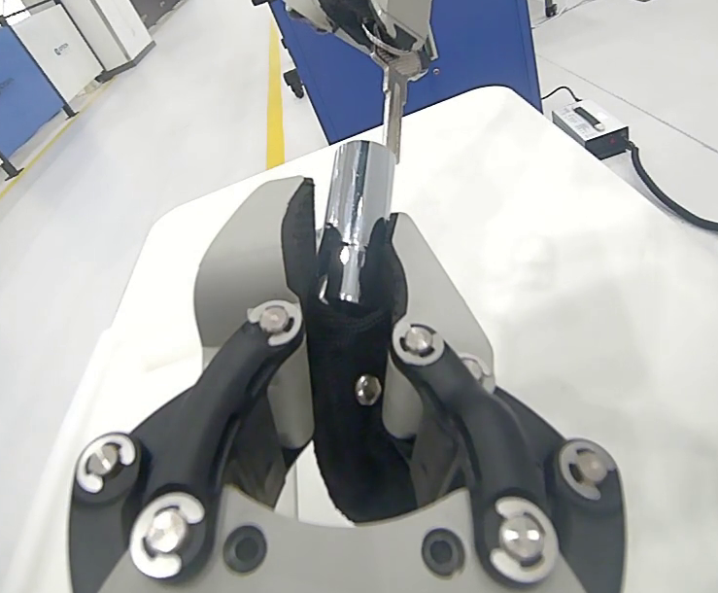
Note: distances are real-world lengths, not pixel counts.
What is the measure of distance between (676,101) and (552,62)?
660 mm

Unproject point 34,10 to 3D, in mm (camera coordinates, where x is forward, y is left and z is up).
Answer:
(4464, 3575, 3093)

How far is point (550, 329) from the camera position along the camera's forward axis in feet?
1.186

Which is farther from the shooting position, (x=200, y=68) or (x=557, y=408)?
(x=200, y=68)

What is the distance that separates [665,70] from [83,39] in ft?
19.846

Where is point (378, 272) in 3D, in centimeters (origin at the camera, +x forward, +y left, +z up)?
(11.5, -0.5, 0.6)

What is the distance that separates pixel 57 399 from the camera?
1501 mm

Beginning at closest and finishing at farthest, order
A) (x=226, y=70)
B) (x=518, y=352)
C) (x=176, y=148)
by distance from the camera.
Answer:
1. (x=518, y=352)
2. (x=176, y=148)
3. (x=226, y=70)

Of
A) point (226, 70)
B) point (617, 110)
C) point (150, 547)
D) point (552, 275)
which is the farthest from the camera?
point (226, 70)

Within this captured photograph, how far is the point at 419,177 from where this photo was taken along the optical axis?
1.869 ft

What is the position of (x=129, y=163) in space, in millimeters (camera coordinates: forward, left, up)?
(2921, 1514, 861)

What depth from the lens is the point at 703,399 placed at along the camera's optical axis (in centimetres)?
29.0

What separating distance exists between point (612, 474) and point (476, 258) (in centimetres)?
37.7

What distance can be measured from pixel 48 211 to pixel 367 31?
132.71 inches

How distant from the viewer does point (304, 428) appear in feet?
0.352

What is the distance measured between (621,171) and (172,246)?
1.298 metres

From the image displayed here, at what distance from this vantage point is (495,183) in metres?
0.508

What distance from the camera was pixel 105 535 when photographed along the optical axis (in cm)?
6.7

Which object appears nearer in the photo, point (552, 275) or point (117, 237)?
point (552, 275)

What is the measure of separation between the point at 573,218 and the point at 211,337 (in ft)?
1.348

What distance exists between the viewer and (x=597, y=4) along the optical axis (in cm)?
222.6

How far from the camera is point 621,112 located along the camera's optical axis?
1567 millimetres

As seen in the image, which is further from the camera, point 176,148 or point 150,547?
point 176,148
